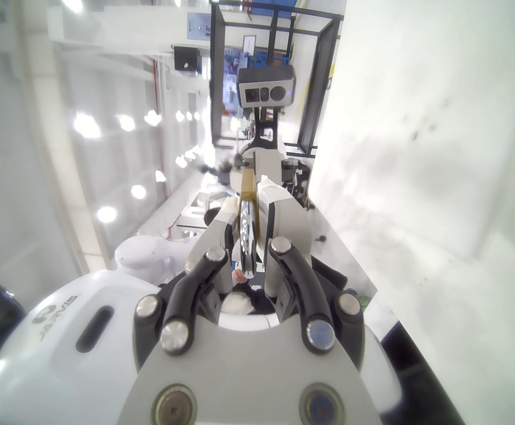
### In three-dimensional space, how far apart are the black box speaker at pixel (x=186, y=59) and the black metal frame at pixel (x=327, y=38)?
152.5 in

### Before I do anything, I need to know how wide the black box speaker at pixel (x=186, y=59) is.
21.7 in

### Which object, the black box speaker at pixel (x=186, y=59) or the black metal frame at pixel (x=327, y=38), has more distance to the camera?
the black box speaker

